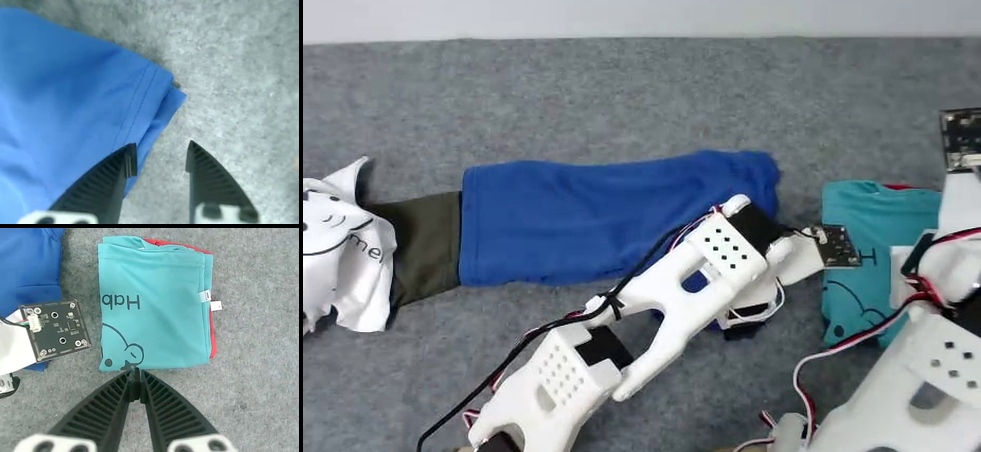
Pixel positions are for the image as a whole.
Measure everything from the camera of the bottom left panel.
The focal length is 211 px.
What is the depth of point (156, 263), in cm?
27.6
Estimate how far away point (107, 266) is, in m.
0.269
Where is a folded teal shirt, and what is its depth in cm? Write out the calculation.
Position in the image: (153, 317)
Edge pixels: (159, 240), (160, 367)
Size in the image = √((160 − 159)² + (367 − 240)²) = 127 px
Physical size ≈ 17.6 cm
Depth = focal length × physical size / size in the image = 211 × 17.6 / 127 = 29.2 cm
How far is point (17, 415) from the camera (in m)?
0.265
